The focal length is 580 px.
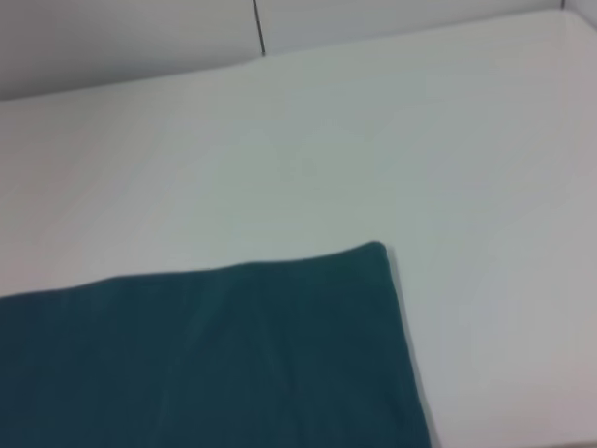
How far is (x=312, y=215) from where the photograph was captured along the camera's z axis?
1.630 feet

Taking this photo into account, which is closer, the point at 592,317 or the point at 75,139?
the point at 592,317

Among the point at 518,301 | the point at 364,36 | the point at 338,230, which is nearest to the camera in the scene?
the point at 518,301

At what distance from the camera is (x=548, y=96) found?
23.41 inches

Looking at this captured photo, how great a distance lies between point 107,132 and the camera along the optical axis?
685mm

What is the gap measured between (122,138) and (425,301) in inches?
16.43

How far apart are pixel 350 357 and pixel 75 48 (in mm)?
601

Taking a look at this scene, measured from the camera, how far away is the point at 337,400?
346 millimetres

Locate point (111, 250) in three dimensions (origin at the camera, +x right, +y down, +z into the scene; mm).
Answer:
(-158, 22, 501)

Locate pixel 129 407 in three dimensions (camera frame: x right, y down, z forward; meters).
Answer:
(-0.104, 0.114, 0.367)

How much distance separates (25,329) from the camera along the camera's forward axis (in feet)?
1.433

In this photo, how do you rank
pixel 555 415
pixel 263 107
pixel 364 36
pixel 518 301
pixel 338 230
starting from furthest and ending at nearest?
pixel 364 36
pixel 263 107
pixel 338 230
pixel 518 301
pixel 555 415

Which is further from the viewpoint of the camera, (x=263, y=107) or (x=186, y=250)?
(x=263, y=107)

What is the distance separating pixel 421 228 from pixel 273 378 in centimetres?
17.4

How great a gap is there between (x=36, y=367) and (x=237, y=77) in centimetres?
46.1

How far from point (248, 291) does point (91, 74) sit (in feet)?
1.652

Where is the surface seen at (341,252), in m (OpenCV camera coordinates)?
(0.033, 0.022, 0.451)

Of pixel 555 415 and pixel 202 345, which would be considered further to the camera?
pixel 202 345

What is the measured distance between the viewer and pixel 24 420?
14.61 inches

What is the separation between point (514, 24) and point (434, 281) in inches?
19.03

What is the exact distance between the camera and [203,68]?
0.793m

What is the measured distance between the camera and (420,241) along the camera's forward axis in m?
0.448

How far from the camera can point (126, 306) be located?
0.440 m
